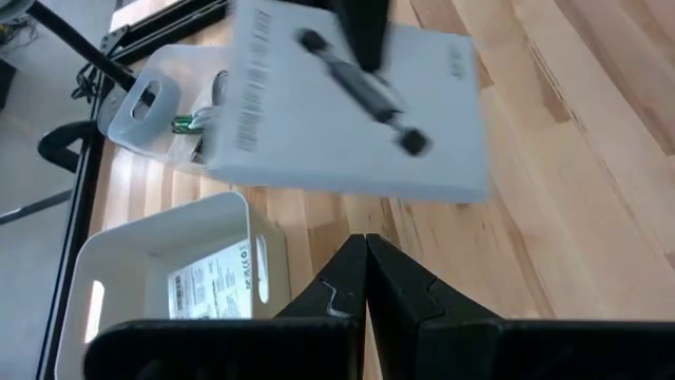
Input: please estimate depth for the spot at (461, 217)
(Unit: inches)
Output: 11.8 inches
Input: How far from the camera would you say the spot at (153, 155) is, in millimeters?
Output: 416 millimeters
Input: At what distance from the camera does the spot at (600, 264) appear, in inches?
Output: 9.9 inches
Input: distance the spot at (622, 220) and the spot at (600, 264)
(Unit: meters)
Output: 0.039 meters
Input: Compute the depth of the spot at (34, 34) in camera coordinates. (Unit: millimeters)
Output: 2958 millimeters
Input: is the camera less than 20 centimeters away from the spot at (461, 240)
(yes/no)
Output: no
